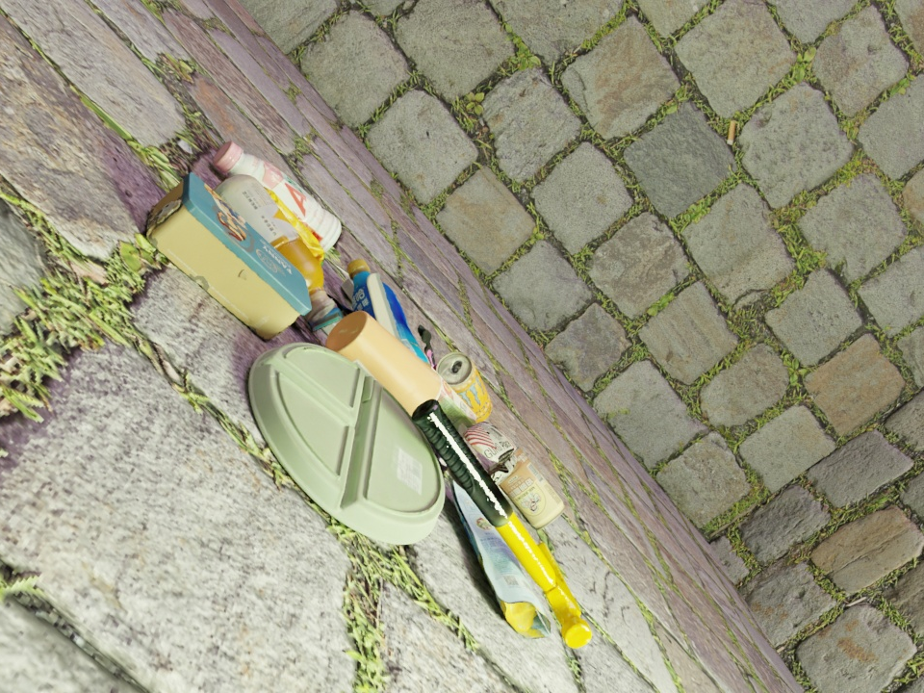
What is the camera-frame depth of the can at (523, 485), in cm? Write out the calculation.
Edge pixels: (506, 453), (557, 517)
Real size across the view ≈ 12.0 cm
Size in pixels = √((557 - 506)² + (517 - 453)²) = 82 px
Focal length ≈ 880 px
Distance from the camera = focal length × real size / size in pixels = 880 × 12.0 / 82 = 128.8 cm
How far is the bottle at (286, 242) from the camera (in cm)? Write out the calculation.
Edge pixels: (237, 174), (340, 319)
Real size across the view ≈ 20.4 cm
Size in pixels = √((340 - 237)² + (319 - 174)²) = 178 px
Distance from the camera = focal length × real size / size in pixels = 880 × 20.4 / 178 = 100.9 cm
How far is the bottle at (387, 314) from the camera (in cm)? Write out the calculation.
Edge pixels: (347, 270), (432, 364)
Real size across the view ≈ 17.3 cm
Size in pixels = √((432 - 347)² + (364 - 270)²) = 127 px
Distance from the camera = focal length × real size / size in pixels = 880 × 17.3 / 127 = 119.9 cm
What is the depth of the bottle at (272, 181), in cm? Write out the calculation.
Edge pixels: (220, 148), (338, 238)
Real size across the view ≈ 20.6 cm
Size in pixels = √((338 - 220)² + (238 - 148)²) = 148 px
Distance from the camera = focal length × real size / size in pixels = 880 × 20.6 / 148 = 122.5 cm
